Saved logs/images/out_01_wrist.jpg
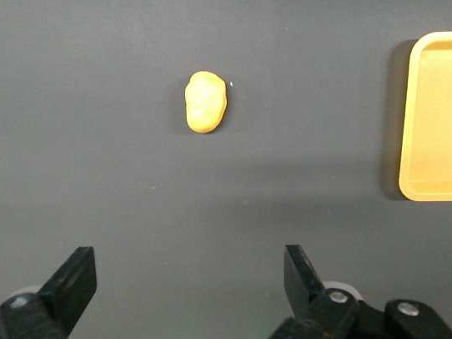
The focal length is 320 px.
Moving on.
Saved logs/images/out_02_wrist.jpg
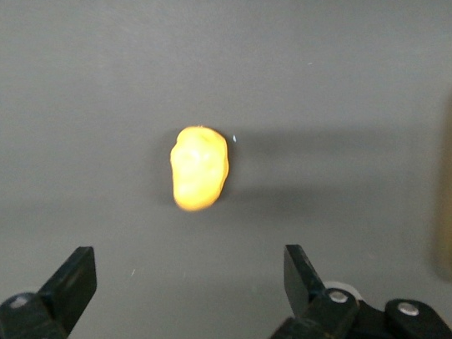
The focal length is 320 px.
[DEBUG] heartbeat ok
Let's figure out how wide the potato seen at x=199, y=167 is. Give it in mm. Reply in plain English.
Roughly 62 mm.

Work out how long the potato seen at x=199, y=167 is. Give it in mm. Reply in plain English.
around 89 mm

